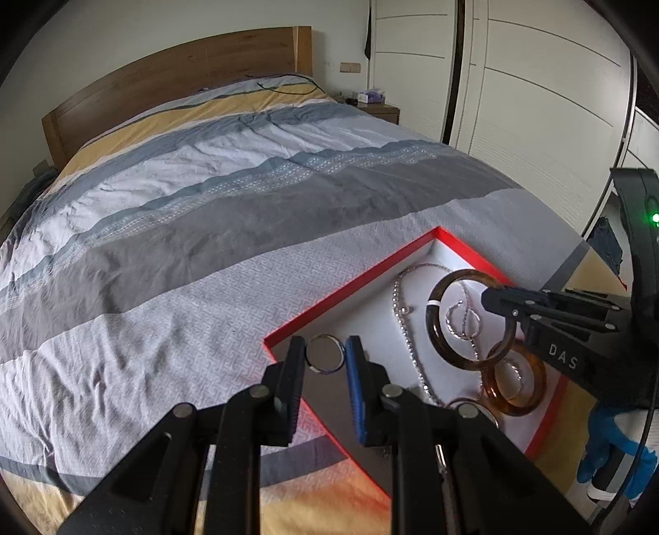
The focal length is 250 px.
which is nearer, pixel (403, 97) or pixel (392, 218)
Reply in plain English.
=> That would be pixel (392, 218).
What's the camera depth reading for pixel (329, 282)? Give it in millimeters. Reply in plain English.
=> About 236 mm from the camera.
What is the Euclidean distance between pixel (388, 75) and pixel (431, 266)? Give it in millimeters. Reply in plain English.
=> Somewhere around 1752 mm.
Pixel (444, 181) is how far from the camera? Give it in millimeters. Reply in plain English.
=> The depth is 384 mm.
Please determine how far apart pixel (444, 181) and pixel (329, 282) are. Give it in millimeters. Reply in plain English.
=> Close to 305 mm.
What distance separates pixel (431, 266) from the camera? Give it in millimeters. Reply in plain English.
=> Close to 249 mm.
Please report the distance between the lens and pixel (272, 274). Give it in millimeters. Reply in plain English.
=> About 244 mm from the camera.
